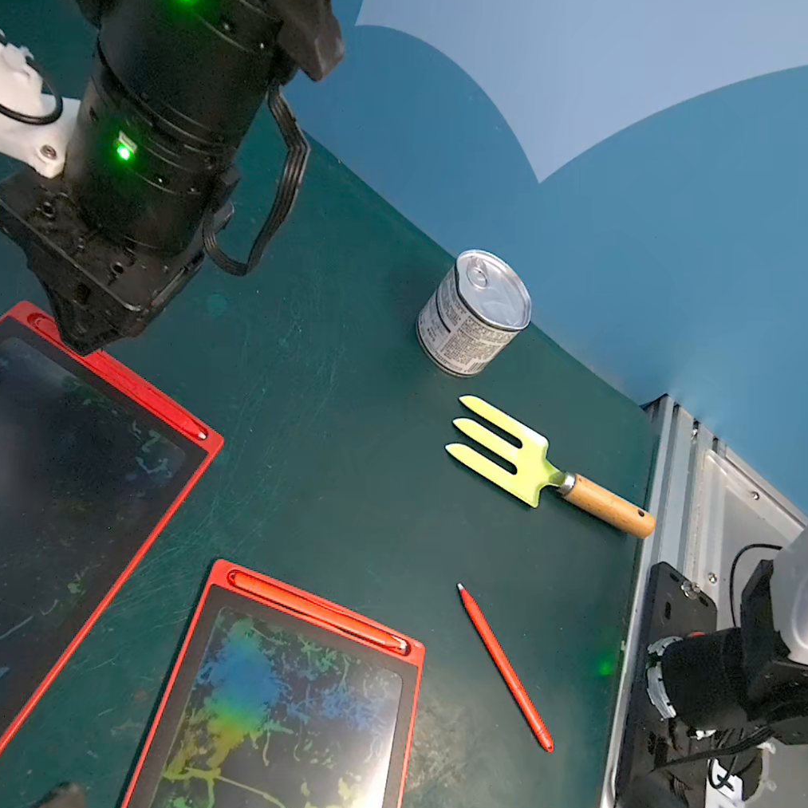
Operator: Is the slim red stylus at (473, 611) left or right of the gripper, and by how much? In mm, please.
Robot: right: 80 millimeters
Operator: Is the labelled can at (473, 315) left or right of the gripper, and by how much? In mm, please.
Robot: right: 89 millimeters
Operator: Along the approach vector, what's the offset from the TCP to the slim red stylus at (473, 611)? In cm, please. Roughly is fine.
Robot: 23 centimeters
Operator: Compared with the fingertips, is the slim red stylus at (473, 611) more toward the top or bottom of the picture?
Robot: top
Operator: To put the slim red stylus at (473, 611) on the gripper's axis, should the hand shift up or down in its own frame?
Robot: down
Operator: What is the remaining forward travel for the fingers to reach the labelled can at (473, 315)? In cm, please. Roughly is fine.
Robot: 35 centimeters
